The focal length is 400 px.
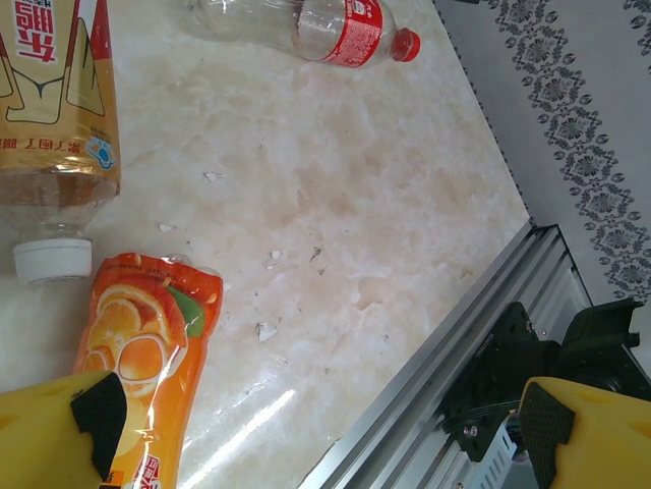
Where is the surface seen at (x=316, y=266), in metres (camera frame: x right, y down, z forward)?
(-0.002, 0.015, 0.321)

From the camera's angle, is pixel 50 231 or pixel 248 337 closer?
pixel 50 231

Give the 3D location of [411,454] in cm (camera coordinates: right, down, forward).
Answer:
(8.0, 17.8, 34.1)

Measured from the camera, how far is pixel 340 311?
1.068 ft

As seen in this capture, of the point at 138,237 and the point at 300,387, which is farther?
the point at 300,387

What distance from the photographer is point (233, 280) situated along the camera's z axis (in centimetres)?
27.4

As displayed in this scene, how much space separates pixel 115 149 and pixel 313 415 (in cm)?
21.7

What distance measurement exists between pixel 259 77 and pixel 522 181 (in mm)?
490

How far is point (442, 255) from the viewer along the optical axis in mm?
429

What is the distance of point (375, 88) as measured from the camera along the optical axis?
422 mm

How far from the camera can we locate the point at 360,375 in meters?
0.32

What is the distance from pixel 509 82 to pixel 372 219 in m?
0.39

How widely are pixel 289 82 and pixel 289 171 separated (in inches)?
3.36

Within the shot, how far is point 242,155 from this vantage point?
0.30 metres

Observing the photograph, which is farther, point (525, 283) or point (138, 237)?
point (525, 283)

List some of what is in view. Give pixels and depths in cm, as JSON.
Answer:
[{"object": "orange bottle", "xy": [142, 357], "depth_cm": 17.4}]

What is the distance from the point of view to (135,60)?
266 mm

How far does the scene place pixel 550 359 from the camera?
1.224 feet
